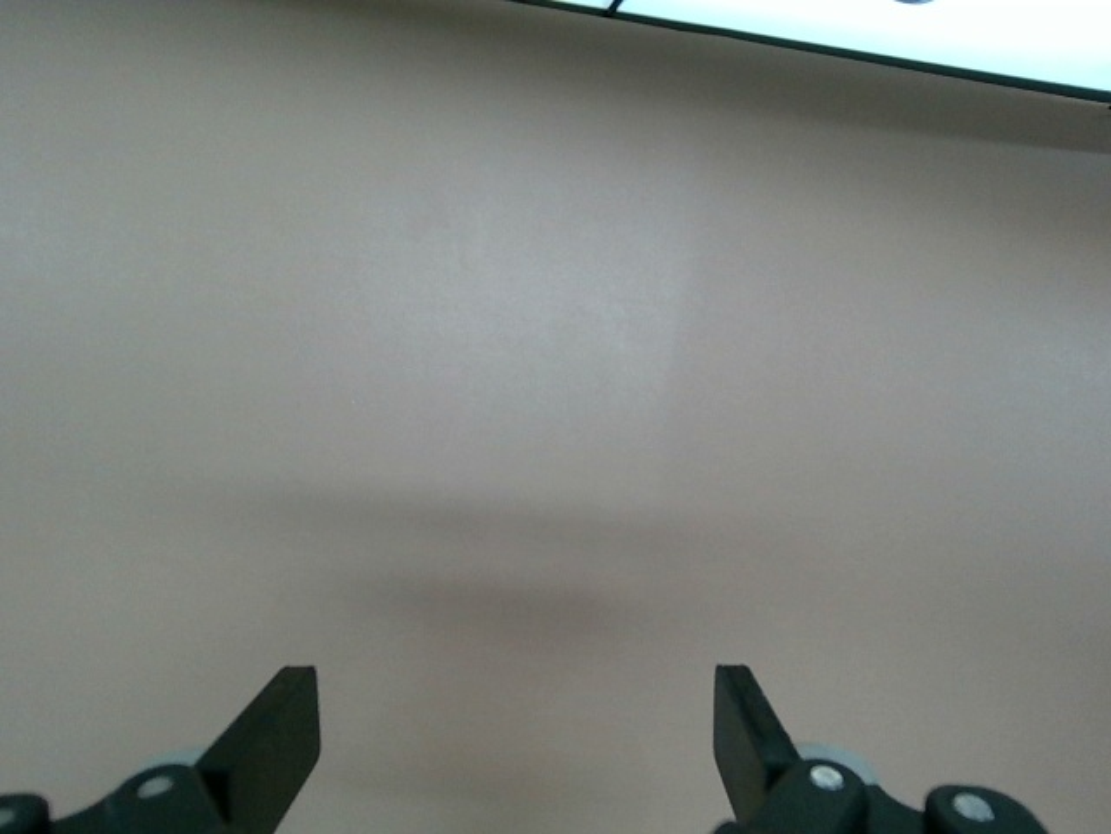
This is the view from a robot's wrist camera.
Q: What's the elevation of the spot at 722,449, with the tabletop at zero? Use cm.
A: Its height is 0.0 cm.
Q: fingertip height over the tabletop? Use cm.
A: I'd estimate 42.7 cm.
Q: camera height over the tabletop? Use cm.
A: The camera is at 58.5 cm.
